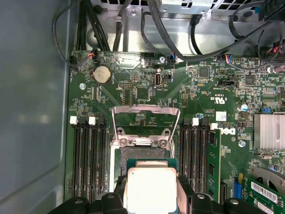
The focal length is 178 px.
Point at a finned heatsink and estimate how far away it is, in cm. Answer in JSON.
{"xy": [269, 131], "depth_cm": 20.0}
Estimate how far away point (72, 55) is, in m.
0.211
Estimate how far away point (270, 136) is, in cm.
20.0
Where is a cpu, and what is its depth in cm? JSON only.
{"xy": [150, 189], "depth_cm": 14.8}
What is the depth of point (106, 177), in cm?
20.7
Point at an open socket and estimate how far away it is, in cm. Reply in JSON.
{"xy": [143, 153], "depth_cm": 20.5}
